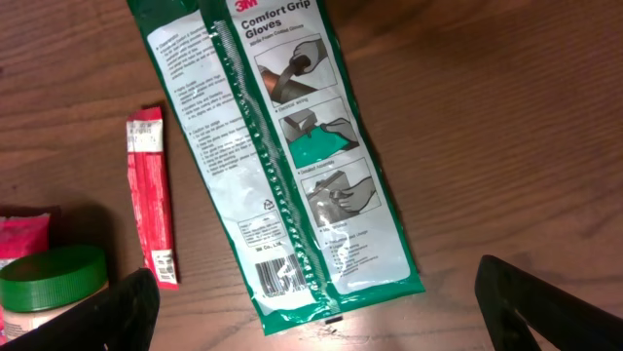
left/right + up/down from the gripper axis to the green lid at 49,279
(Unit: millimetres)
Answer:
188 left, 92 down
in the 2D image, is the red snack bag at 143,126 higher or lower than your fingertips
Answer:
higher
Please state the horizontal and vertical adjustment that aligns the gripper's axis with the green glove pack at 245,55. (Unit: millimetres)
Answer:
46 left, 55 up
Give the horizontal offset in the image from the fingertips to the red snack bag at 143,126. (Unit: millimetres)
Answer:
130 left
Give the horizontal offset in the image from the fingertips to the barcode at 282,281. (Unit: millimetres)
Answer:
21 left
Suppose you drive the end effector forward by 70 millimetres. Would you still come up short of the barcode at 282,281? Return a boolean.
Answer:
true
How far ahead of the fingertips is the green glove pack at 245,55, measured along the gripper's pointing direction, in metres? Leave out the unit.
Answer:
0.168
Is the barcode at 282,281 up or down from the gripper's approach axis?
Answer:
down
